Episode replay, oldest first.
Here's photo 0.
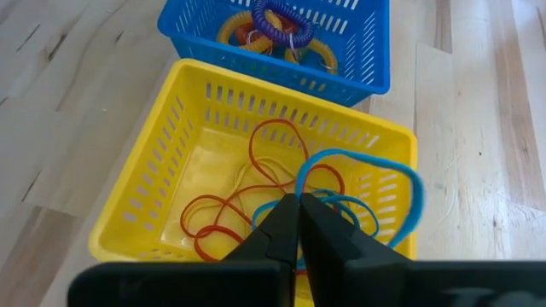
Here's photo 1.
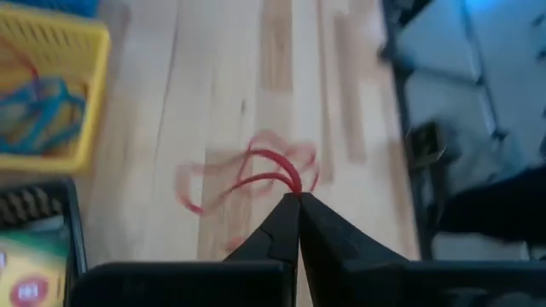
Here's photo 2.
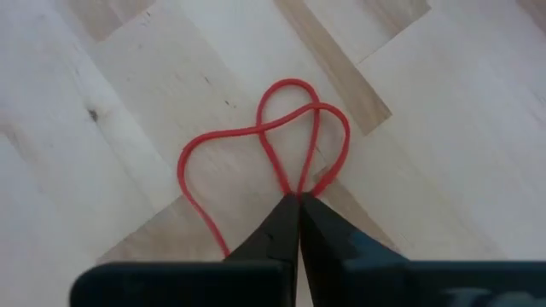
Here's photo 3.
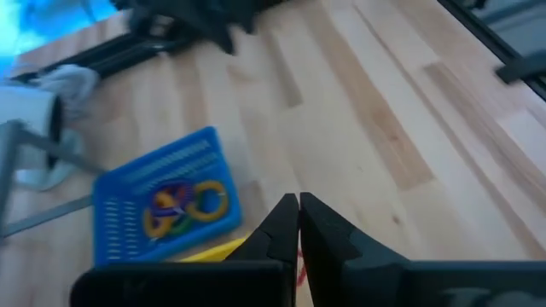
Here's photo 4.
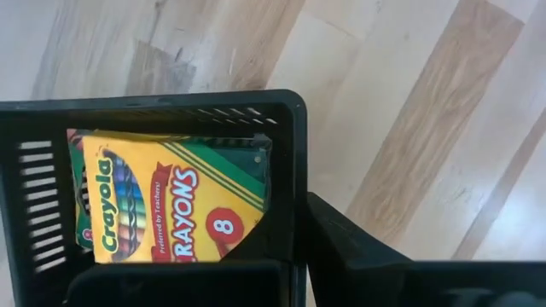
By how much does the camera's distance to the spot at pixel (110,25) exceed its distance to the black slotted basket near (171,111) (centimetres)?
4.1
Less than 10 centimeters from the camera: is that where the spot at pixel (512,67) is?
No.
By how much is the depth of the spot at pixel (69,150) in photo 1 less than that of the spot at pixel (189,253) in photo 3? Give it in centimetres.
8.7
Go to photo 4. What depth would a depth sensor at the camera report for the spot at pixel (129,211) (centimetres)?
13.6
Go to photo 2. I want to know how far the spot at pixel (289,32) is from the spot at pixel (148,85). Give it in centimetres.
6.4
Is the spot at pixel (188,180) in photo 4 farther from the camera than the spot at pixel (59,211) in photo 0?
No.
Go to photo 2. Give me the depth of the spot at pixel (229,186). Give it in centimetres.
11.2
